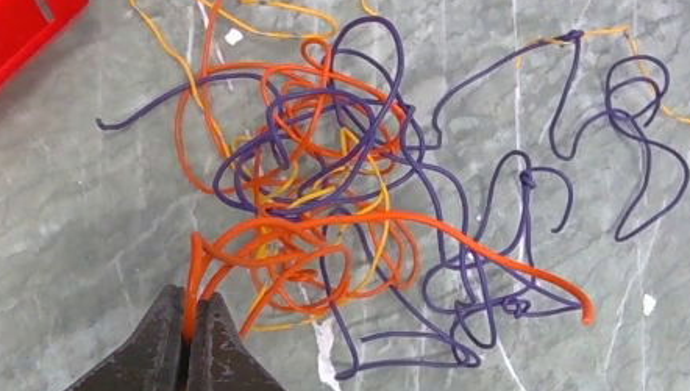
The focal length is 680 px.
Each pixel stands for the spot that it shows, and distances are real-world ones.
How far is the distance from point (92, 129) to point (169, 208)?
0.136 feet

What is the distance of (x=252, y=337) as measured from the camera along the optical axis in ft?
0.864

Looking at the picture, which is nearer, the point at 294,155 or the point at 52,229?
the point at 52,229

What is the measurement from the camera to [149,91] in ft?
0.826

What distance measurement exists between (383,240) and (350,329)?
0.131 ft

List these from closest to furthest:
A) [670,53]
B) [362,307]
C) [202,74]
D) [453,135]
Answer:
[202,74]
[362,307]
[453,135]
[670,53]

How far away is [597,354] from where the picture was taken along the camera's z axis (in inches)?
13.57

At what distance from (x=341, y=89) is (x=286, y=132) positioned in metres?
0.030

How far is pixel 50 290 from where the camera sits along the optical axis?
8.98 inches

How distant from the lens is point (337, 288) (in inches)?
11.12

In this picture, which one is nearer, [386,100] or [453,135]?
[386,100]

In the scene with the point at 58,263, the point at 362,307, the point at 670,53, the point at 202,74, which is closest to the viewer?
the point at 58,263

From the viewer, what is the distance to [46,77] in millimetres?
234

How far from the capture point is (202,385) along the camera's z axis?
0.288 ft

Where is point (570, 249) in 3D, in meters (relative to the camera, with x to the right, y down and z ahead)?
(0.105, 0.026, 0.342)

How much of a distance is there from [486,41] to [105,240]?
196 mm

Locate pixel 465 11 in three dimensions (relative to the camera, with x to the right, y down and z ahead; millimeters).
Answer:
(53, -83, 325)

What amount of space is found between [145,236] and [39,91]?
0.066 metres

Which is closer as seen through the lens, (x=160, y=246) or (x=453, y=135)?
(x=160, y=246)

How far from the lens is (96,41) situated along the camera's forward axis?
244 mm

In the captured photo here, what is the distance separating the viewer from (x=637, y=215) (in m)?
0.364

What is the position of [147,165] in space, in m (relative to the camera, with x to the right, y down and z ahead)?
(-0.075, -0.012, 0.249)

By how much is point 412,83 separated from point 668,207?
0.159m
